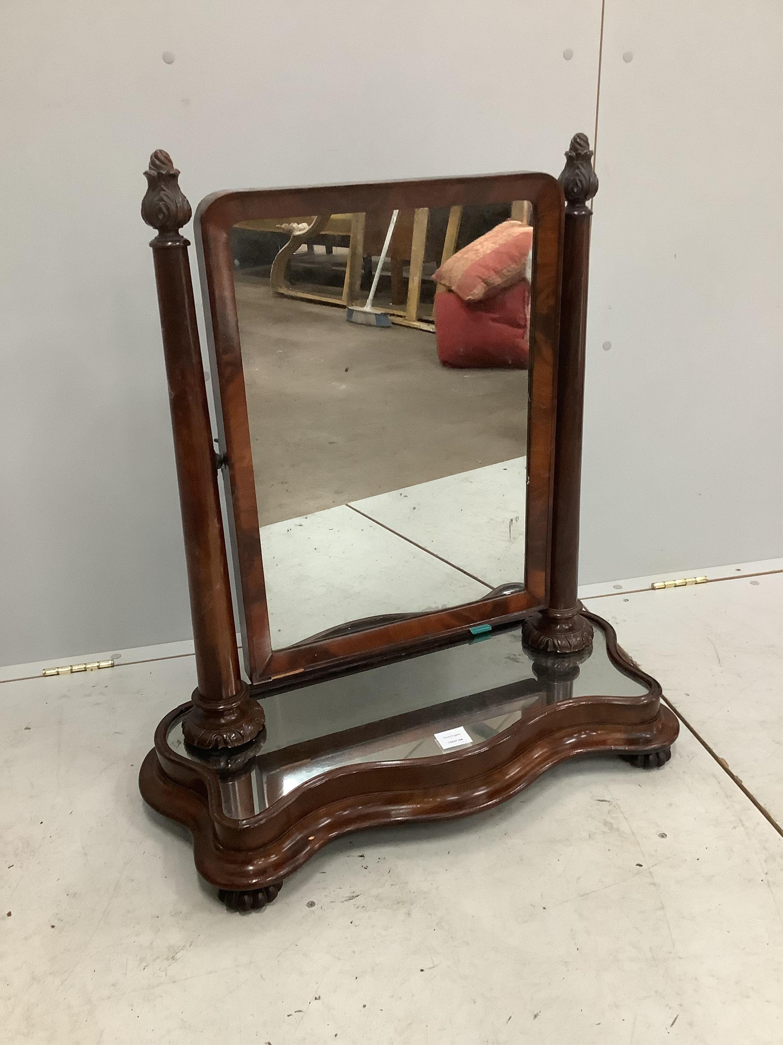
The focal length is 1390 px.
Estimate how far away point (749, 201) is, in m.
1.984
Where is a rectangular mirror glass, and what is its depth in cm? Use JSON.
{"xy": [387, 408], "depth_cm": 161.2}
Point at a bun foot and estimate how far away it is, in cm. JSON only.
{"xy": [248, 898], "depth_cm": 150.7}
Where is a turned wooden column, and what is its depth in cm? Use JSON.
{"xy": [195, 480], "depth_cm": 150.7}
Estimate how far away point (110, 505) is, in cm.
190.5
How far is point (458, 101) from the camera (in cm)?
181.6
